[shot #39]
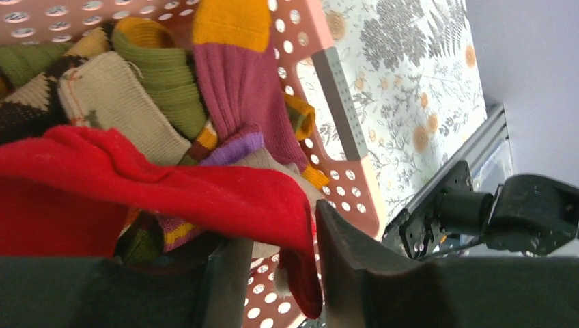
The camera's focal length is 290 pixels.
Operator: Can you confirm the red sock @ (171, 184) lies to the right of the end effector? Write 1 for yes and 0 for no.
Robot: 0
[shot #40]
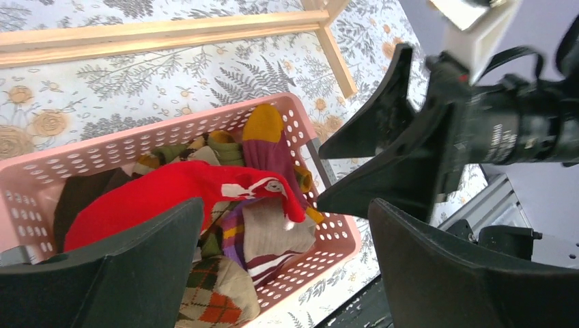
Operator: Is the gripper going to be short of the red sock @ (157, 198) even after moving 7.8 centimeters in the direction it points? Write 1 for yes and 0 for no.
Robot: 0
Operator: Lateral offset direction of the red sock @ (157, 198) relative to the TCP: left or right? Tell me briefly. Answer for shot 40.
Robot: In the photo, the red sock @ (157, 198) is found to the left of the gripper.
